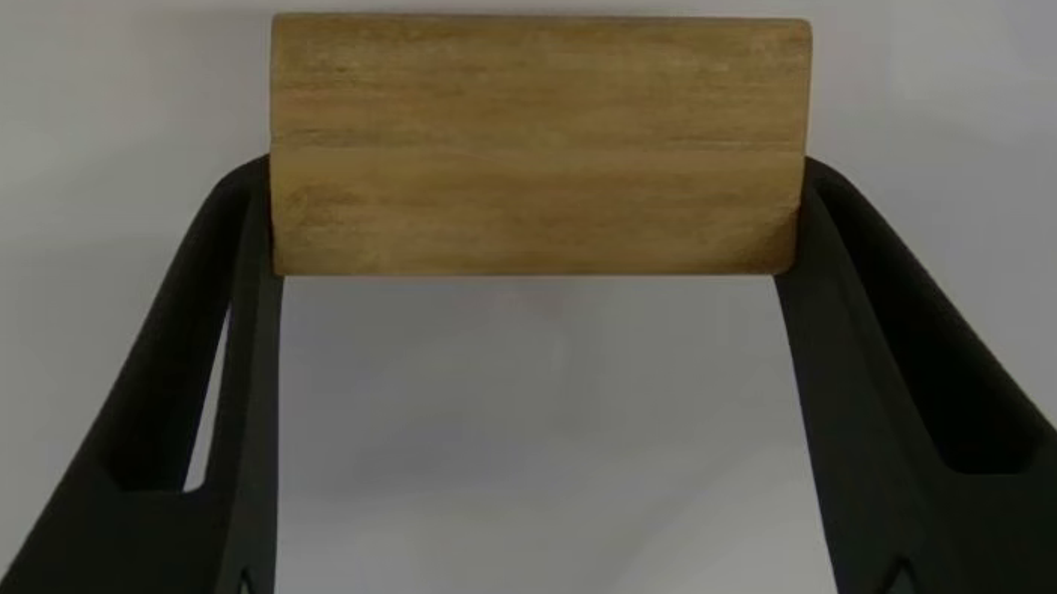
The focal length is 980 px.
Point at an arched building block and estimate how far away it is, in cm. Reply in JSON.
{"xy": [539, 145], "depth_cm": 11.3}
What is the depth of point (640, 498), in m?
0.180
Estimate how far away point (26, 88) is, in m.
0.136
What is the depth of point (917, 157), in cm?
16.0
